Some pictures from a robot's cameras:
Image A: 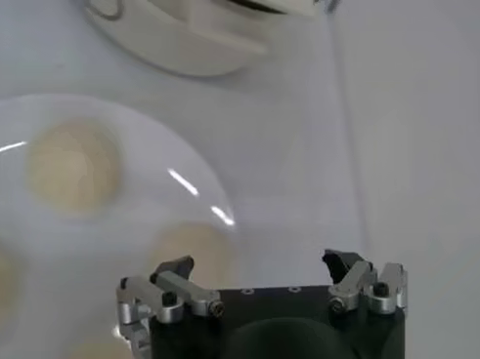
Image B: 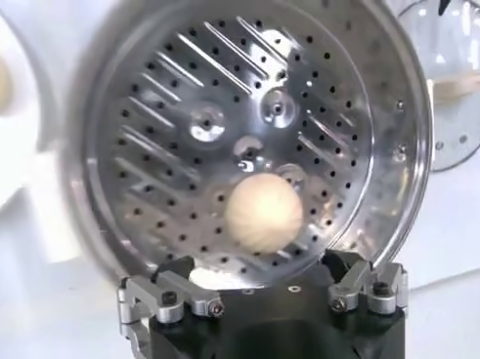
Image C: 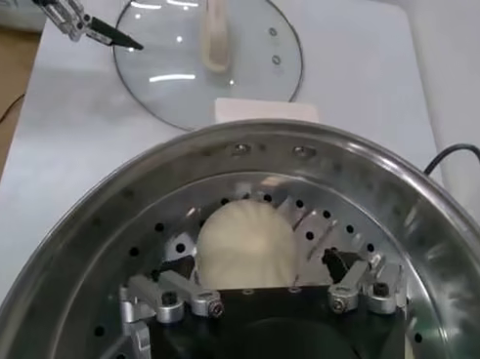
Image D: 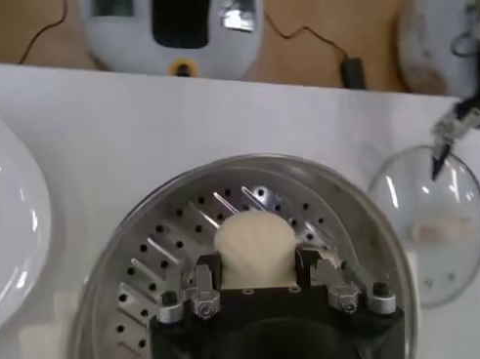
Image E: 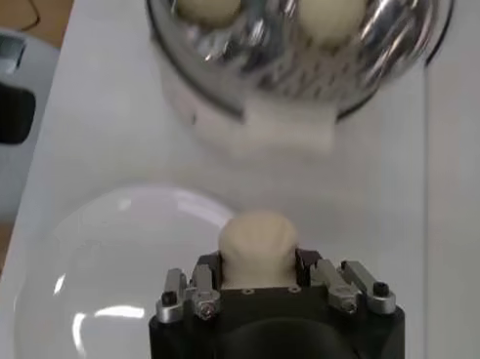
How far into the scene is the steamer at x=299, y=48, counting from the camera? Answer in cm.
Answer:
36.7 centimetres
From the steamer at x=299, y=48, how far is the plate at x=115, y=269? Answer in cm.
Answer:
35.4 centimetres
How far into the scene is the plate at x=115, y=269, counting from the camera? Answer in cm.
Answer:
41.7 centimetres
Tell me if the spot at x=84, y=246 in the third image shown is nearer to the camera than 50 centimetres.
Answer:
yes
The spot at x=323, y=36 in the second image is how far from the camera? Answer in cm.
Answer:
31.4 centimetres
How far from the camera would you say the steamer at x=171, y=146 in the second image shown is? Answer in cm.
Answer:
29.3 centimetres
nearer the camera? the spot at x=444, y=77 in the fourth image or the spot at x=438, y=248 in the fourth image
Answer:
the spot at x=438, y=248 in the fourth image
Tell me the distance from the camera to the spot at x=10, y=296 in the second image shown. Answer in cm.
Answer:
41.6 centimetres
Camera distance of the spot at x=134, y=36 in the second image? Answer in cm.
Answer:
25.5 centimetres
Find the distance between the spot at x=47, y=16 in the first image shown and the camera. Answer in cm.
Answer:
34.5 centimetres
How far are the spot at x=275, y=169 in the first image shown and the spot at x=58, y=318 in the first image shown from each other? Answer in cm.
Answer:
31.0 centimetres
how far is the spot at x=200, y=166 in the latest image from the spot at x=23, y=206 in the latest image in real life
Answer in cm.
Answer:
23.6 centimetres
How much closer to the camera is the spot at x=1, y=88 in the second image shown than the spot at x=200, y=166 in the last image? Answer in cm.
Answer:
12.0 centimetres
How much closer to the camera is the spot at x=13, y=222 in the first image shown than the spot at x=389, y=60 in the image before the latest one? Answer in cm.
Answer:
119.6 centimetres
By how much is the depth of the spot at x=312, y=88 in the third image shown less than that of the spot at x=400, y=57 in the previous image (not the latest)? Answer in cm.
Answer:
101.2 centimetres
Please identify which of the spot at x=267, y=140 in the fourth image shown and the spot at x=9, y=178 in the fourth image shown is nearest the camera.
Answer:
the spot at x=9, y=178 in the fourth image shown
